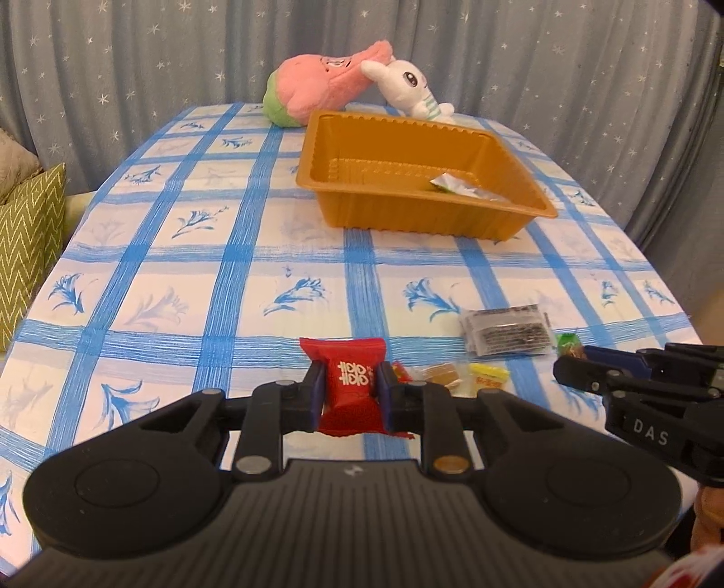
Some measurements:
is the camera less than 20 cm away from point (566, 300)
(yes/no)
no
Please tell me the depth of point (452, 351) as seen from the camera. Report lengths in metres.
0.250 m
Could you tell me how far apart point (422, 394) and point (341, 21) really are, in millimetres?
828 mm
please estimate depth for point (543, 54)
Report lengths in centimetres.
63.6 cm
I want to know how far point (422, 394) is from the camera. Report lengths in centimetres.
9.6 cm
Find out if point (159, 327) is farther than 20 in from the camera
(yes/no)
no
